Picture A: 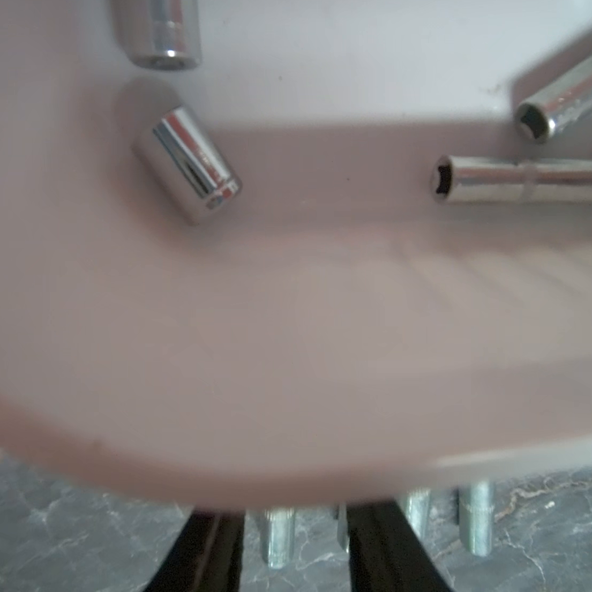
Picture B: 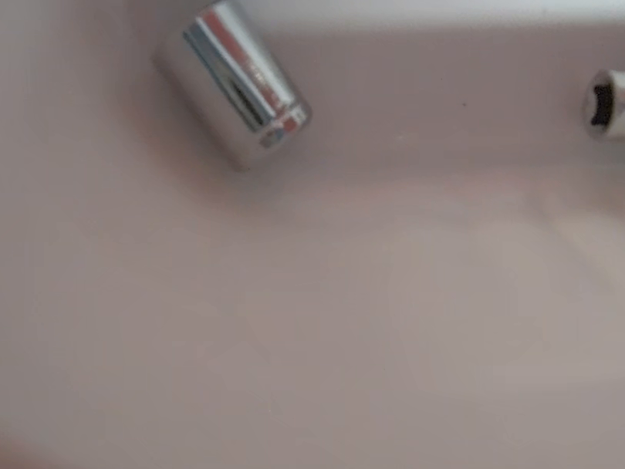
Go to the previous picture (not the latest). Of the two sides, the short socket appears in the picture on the left.
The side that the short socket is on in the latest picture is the left.
